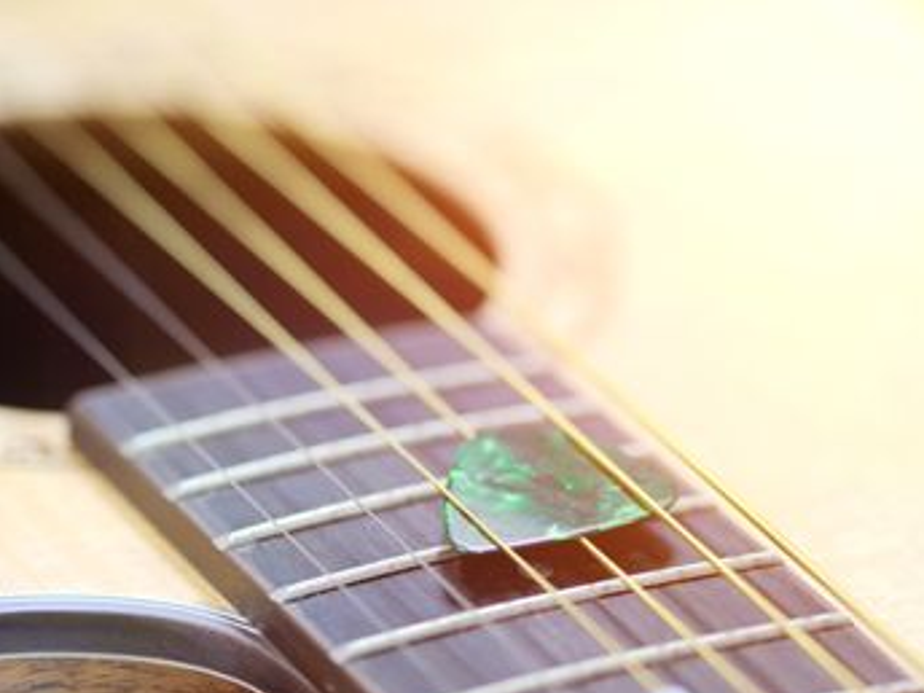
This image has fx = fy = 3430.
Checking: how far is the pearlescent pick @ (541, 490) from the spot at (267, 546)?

~1.3 in

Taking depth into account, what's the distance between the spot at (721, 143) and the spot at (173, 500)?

That's roughly 5.4 in.

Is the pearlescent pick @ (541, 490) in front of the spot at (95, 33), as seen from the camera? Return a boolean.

True

